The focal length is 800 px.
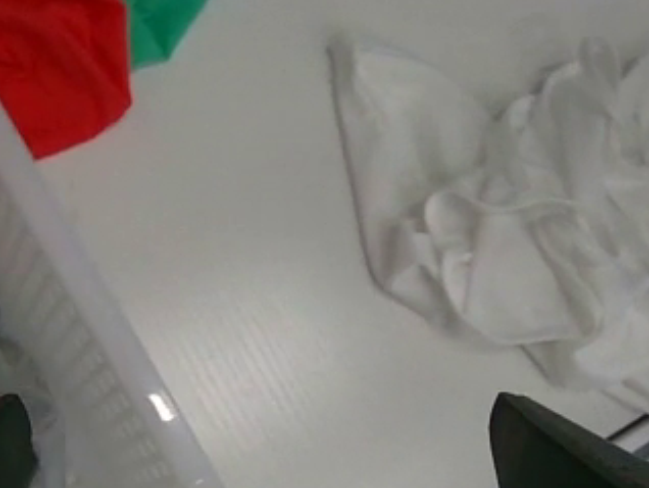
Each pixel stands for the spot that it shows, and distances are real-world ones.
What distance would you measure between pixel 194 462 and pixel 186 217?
0.16 m

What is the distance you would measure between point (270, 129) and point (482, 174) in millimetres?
119

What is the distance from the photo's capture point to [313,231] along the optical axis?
44.1 centimetres

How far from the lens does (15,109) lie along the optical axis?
39.6 cm

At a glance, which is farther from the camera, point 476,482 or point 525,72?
point 525,72

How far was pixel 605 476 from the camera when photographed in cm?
10.3

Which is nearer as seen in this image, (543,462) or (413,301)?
(543,462)

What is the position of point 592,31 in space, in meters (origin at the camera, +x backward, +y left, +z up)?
(-0.521, -0.165, 0.130)

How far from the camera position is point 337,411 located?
0.42 m

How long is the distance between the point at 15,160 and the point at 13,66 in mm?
108

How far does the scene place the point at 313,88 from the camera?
462mm

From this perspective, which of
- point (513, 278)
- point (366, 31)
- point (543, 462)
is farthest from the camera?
point (366, 31)

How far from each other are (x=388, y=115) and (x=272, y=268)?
11.1 centimetres

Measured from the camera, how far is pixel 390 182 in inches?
17.93

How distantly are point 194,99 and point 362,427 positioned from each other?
0.654ft

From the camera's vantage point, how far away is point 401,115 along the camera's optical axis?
46.6cm

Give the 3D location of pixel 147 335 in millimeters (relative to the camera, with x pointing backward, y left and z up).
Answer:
(-405, 91, -47)

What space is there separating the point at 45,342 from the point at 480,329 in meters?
0.22

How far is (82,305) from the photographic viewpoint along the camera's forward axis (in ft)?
0.99

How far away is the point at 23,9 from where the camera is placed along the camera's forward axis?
0.38m

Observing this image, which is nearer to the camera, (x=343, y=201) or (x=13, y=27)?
(x=13, y=27)

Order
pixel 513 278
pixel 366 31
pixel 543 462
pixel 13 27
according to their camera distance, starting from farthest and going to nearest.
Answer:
pixel 366 31 > pixel 513 278 > pixel 13 27 > pixel 543 462

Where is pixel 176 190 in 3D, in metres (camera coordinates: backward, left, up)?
(-0.427, 0.079, 0.028)
